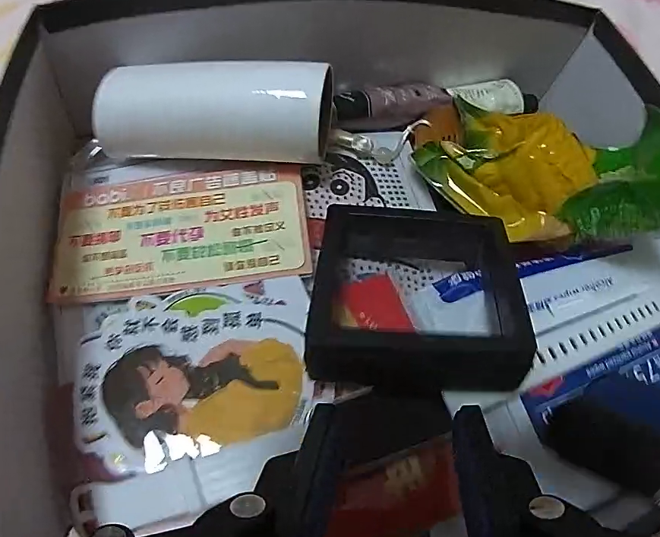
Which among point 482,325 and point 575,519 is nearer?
point 575,519

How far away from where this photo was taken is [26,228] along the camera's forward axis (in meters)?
0.15

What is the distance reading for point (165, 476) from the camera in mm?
132

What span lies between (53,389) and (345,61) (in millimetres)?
199

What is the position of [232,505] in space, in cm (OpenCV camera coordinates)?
(-1.9, 4.3, 7.8)

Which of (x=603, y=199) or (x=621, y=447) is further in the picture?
(x=603, y=199)

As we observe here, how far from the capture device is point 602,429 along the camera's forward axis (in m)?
0.10

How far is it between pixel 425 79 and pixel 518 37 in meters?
0.06

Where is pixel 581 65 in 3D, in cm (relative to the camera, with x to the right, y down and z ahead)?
(14.8, -12.8, 23.5)

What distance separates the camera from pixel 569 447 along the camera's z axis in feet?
0.36

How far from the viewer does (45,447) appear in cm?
13.0

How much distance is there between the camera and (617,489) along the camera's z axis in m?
0.13

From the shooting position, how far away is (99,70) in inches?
7.42

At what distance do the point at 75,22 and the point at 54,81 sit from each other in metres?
0.03

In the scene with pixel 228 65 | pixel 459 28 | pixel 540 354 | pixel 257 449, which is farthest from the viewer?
pixel 459 28

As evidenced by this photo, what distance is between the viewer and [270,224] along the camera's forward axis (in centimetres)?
17.4

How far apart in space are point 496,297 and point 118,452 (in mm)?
139

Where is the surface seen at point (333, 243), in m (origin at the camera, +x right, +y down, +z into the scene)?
(0.001, -0.009, 0.162)

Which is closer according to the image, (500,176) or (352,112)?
(500,176)

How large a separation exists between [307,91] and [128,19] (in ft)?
0.30

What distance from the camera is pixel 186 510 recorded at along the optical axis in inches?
5.01

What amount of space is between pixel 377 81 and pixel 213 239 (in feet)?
0.43

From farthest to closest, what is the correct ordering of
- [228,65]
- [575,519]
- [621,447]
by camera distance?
[228,65], [621,447], [575,519]
